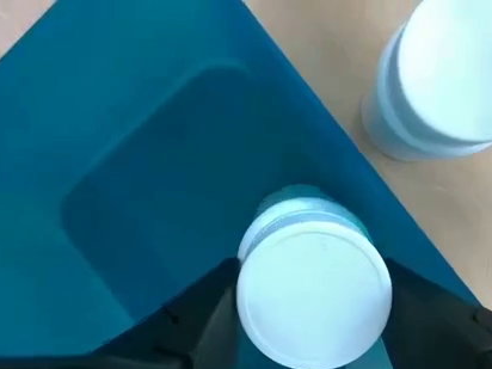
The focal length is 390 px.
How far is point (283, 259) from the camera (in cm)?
8.8
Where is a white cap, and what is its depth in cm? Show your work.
Location: (314, 297)
Opposite edges: (238, 296), (391, 296)
Size in the image = 391 - 238 = 153 px
Physical size ≈ 3.5 cm
Distance from the camera = focal length · physical size / size in the image = 390 · 3.5 / 153 = 8.9 cm
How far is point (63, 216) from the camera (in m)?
0.172
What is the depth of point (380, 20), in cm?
15.0
